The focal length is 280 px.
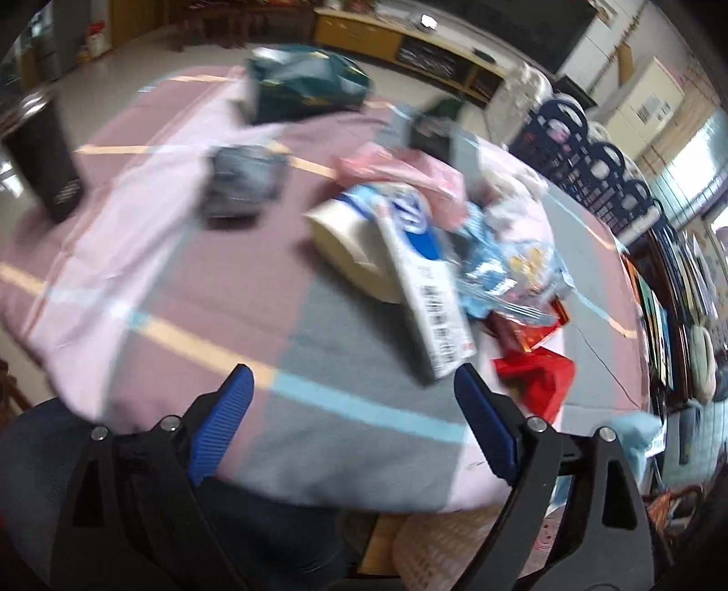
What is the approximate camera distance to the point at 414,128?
0.207 m

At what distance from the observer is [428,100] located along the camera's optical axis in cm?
149.7

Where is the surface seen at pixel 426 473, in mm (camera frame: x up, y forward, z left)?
(-131, 166, -53)

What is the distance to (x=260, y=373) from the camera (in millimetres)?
172

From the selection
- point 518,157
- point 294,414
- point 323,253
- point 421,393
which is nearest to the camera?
point 294,414

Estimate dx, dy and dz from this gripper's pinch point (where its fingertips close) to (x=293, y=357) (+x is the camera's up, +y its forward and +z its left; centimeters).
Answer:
(-0.9, 5.2, 4.0)

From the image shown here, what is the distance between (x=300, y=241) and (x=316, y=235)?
2.3cm

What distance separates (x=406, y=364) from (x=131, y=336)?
20.7 cm

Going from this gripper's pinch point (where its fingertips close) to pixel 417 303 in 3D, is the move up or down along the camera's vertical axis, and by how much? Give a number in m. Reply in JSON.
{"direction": "up", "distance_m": 0.027}

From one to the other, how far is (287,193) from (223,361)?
0.517 feet

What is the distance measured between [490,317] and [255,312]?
19.7 centimetres

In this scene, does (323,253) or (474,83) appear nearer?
(323,253)

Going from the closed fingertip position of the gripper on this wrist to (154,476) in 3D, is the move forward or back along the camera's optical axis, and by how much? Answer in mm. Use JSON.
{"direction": "back", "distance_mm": 86}

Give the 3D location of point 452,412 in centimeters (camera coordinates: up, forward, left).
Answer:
(-9.2, 19.1, -7.7)

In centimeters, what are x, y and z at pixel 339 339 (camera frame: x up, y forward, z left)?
(-3.3, 19.6, 1.0)

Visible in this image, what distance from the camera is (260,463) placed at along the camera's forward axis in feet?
0.478

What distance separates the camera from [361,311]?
0.210m

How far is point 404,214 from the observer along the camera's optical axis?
7.24 inches

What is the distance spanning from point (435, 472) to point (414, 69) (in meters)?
2.309

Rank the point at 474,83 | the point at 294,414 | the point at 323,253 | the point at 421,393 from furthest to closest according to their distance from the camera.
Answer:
the point at 474,83
the point at 323,253
the point at 421,393
the point at 294,414

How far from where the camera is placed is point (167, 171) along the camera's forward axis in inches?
8.63

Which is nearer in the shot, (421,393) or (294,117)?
(421,393)

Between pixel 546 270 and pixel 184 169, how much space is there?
0.368 m

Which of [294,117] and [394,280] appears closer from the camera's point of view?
[394,280]

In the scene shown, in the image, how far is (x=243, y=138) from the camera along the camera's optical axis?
25.5cm

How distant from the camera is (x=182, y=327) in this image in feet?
0.558

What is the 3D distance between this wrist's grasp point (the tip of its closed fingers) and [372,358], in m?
0.068
